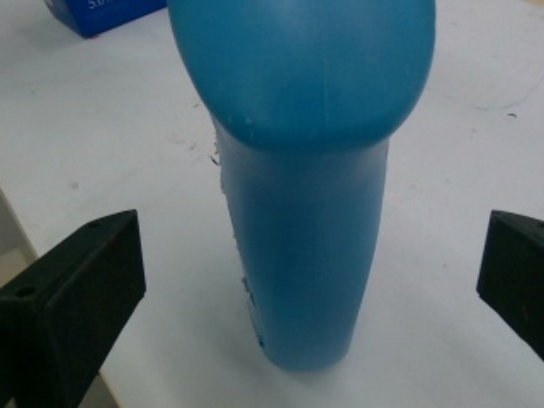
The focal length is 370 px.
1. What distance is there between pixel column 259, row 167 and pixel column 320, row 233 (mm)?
25
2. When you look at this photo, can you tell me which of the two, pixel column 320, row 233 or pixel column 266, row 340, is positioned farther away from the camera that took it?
pixel column 266, row 340
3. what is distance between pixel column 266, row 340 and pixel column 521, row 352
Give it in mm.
114
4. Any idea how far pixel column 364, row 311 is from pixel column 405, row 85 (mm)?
144
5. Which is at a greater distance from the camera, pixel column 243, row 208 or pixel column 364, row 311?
pixel column 364, row 311
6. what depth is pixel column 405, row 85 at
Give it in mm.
61
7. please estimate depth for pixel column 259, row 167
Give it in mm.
71
